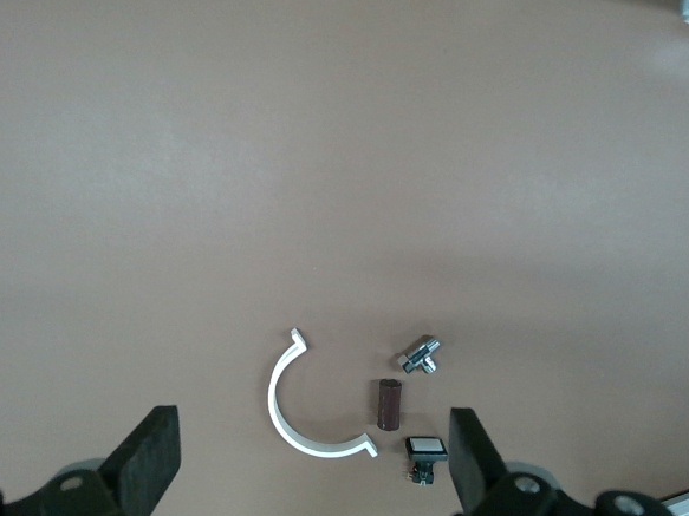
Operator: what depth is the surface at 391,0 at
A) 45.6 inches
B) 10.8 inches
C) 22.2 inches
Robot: C
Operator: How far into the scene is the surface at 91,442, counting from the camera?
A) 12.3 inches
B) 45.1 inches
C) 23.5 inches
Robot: C
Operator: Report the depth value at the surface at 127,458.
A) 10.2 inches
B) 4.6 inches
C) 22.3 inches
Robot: B
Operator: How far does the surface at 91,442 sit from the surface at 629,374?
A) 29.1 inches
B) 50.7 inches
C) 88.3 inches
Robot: A
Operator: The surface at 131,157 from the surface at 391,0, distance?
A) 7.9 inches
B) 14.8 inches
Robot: B
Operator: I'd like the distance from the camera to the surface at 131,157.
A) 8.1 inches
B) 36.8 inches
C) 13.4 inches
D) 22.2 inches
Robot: D
